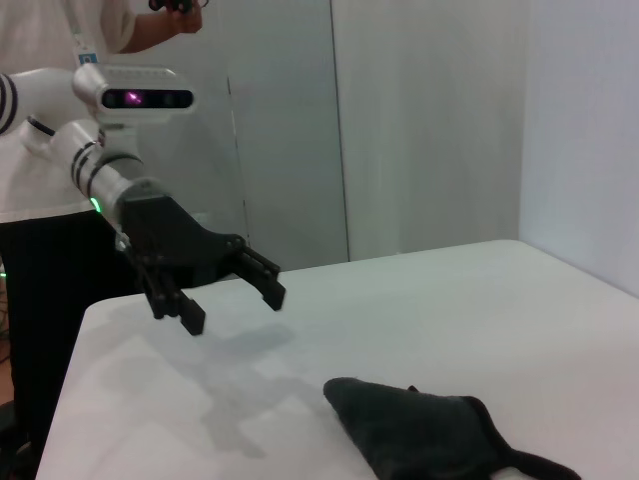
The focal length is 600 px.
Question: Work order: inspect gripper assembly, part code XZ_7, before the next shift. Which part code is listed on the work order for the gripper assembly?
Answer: XZ_7

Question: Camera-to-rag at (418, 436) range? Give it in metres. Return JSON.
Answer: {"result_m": 0.43}

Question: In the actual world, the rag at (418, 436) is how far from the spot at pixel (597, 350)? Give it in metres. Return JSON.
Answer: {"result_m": 0.24}

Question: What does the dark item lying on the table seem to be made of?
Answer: Soft fabric

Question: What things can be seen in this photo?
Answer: A robot arm with a black gripper, a white table, a dark cloth item, pale walls and part of a person.

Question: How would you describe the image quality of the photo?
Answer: It is indoors and fairly evenly lit, but slightly soft and grainy.

